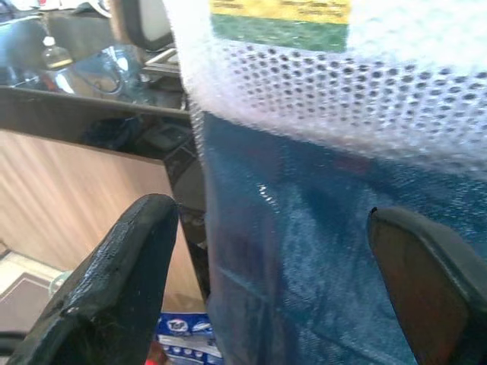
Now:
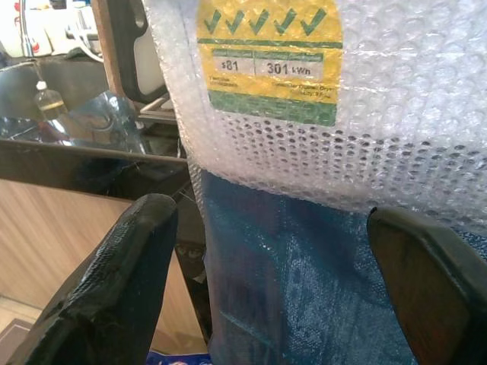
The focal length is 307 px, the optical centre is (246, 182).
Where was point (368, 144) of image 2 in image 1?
[380, 74]
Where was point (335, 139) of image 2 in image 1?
[344, 70]
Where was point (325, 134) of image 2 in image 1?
[333, 64]
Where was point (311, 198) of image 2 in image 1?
[314, 140]
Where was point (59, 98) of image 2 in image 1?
[67, 56]
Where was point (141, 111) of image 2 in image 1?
[147, 63]
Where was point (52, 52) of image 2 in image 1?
[59, 6]
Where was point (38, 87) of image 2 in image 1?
[46, 42]
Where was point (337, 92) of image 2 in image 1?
[349, 9]
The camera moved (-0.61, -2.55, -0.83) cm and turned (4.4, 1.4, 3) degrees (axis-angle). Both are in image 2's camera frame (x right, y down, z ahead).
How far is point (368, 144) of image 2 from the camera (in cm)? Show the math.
In image 1: (380, 74)
Lens distortion: small
Corrected for the turn = (380, 74) rotated by (-4.4, -1.4, -3) degrees = (363, 94)
Parallax in y = 94 - 144 = -50 px
Pixels from centre = 94 - 182 = -88 px
Depth = (focal length * move down - pixels from centre * move ahead) / parallax = (307 * (-2.55) - (-88) * (-0.83)) / (-50) = (-782.85 - 73.04) / (-50) = -855.89 / (-50) = 17.1 cm
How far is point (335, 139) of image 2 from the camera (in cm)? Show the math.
In image 1: (344, 70)
Lens distortion: small
Corrected for the turn = (344, 70) rotated by (-4.4, -1.4, -3) degrees = (328, 92)
Parallax in y = 92 - 139 = -47 px
Pixels from centre = 92 - 182 = -90 px
Depth = (focal length * move down - pixels from centre * move ahead) / parallax = (307 * (-2.55) - (-90) * (-0.83)) / (-47) = (-782.85 - 74.7) / (-47) = -857.55 / (-47) = 18.2 cm
